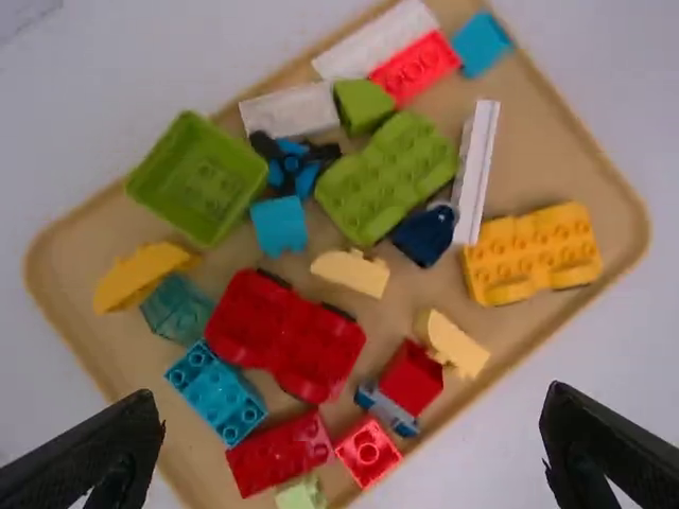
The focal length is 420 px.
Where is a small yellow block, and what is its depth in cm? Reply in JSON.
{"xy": [133, 278], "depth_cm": 25.3}
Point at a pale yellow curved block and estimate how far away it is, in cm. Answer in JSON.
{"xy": [347, 269], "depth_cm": 26.1}
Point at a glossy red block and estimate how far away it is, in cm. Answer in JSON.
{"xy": [418, 66], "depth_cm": 29.9}
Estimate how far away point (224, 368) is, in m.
0.26
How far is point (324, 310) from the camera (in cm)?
26.4
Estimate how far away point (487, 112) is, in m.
0.27
